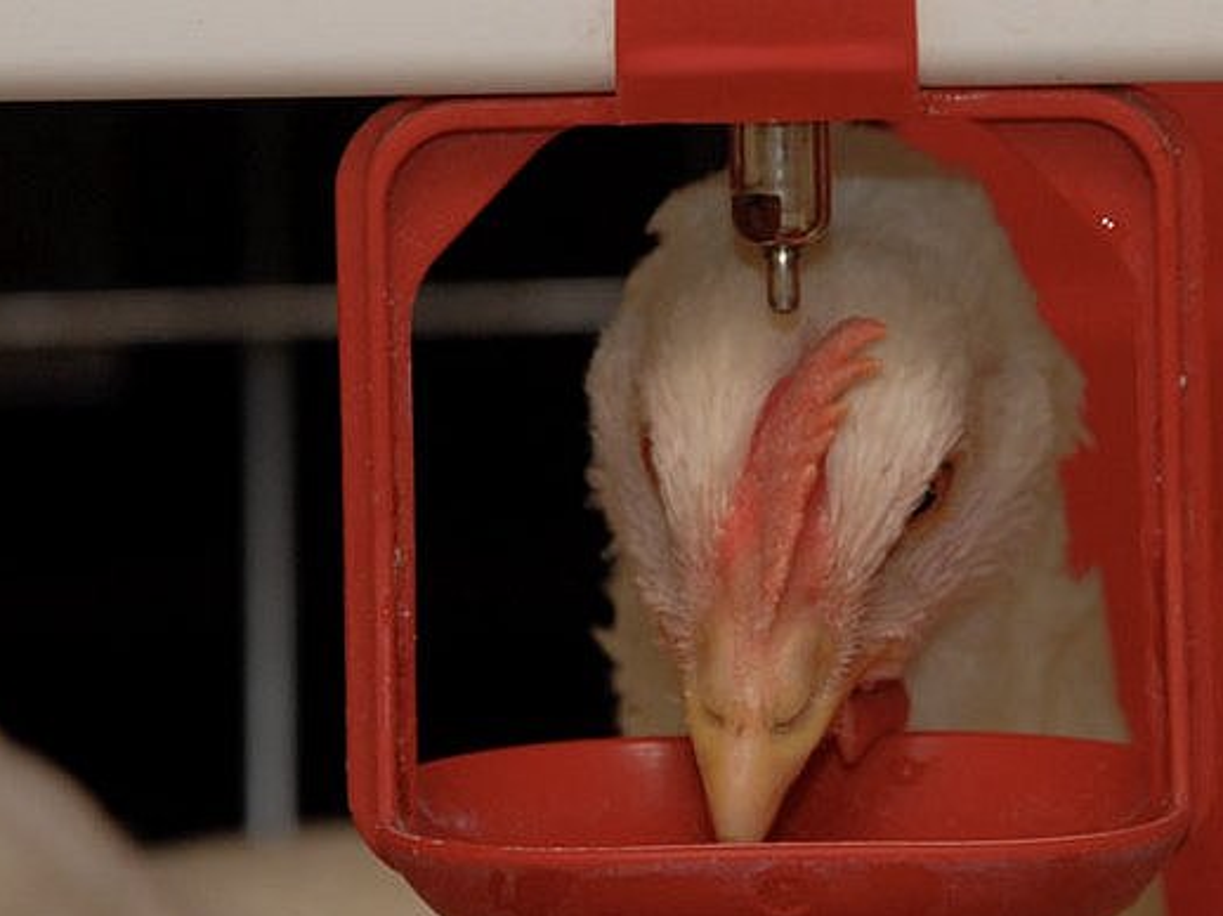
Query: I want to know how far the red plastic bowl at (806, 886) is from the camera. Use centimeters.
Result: 42.3 cm
